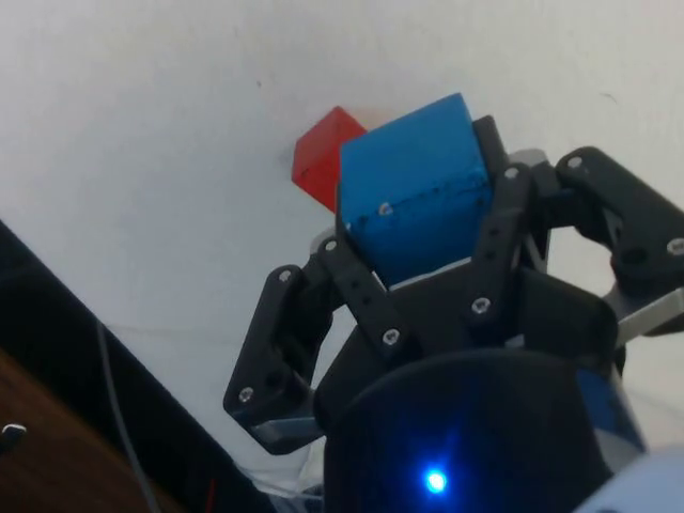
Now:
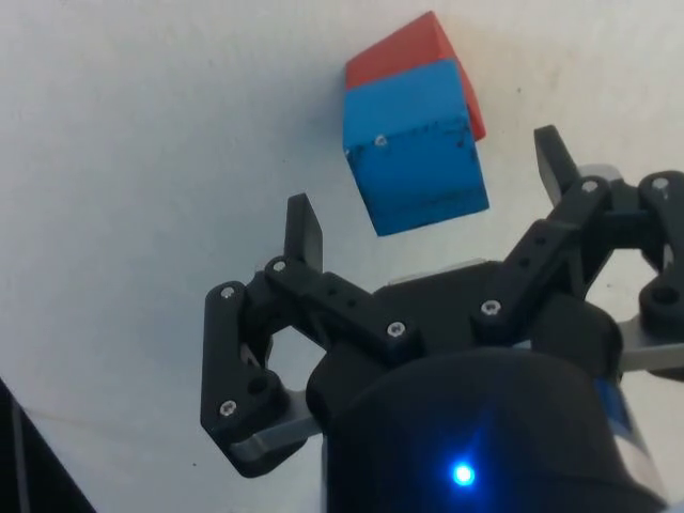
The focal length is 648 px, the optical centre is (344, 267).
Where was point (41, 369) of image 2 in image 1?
[161, 351]
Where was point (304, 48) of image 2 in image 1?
[267, 139]
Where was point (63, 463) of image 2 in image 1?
[190, 413]
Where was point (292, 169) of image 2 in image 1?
[282, 207]
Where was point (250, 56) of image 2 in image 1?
[237, 148]
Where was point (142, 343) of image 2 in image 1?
[220, 327]
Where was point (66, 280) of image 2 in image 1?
[163, 293]
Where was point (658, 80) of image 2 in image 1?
[501, 117]
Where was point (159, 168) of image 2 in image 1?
[201, 219]
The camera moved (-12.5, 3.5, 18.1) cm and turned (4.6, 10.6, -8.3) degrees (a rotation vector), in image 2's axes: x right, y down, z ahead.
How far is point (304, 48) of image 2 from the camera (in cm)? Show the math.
Match in image 1: (267, 139)
Lens distortion: small
With the camera's turn undone = (267, 139) rotated by (-4.6, -10.6, 8.3) degrees = (160, 170)
Disparity in x = 160 - 304 = -144 px
Pixels from centre = 160 - 344 = -184 px
Depth = (focal length × move right - pixels from centre × move ahead) / disparity = (648 × (-12.5) - (-184) × 18.1) / (-144) = (-8100 - (-3330.4)) / (-144) = -4769.6 / (-144) = 33.1 cm
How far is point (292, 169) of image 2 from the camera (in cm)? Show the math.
Match in image 1: (282, 207)
Lens distortion: small
With the camera's turn undone = (282, 207) rotated by (-4.6, -10.6, 8.3) degrees = (164, 241)
Disparity in x = 164 - 292 = -128 px
Pixels from centre = 164 - 344 = -180 px
Depth = (focal length × move right - pixels from centre × move ahead) / disparity = (648 × (-12.5) - (-180) × 18.1) / (-128) = (-8100 - (-3258)) / (-128) = -4842 / (-128) = 37.8 cm
